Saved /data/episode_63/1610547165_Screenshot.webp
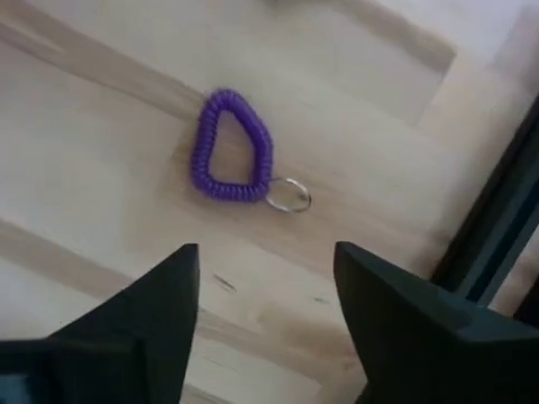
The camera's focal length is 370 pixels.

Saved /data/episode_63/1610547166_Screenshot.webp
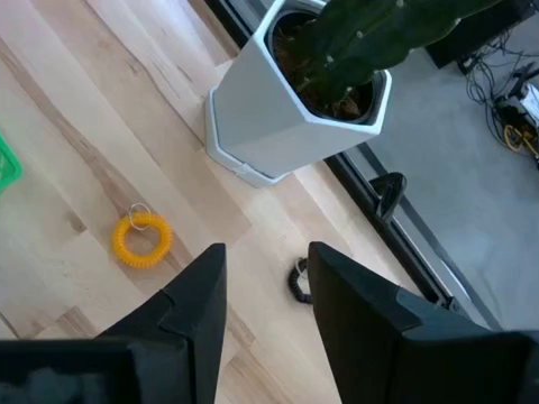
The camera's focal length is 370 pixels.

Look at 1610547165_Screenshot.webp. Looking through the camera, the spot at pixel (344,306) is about 10.2cm away.
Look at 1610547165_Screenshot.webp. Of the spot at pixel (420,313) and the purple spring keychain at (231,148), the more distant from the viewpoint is the purple spring keychain at (231,148).
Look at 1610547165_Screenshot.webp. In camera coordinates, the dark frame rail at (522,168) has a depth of 18.8cm.
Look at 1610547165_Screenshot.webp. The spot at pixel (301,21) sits 17.5cm from the camera.
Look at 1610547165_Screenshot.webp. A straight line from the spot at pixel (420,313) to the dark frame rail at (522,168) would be 15.8cm long.
